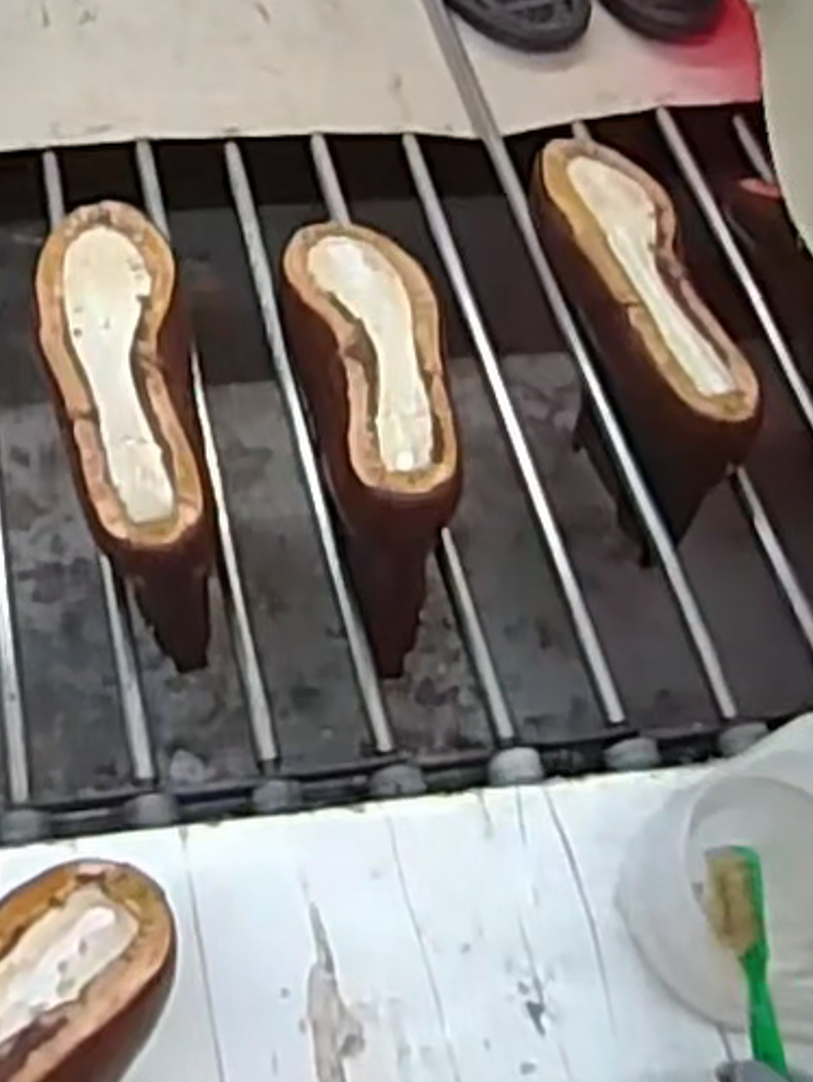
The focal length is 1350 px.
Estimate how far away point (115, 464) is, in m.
0.680
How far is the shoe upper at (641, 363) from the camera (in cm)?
79.5
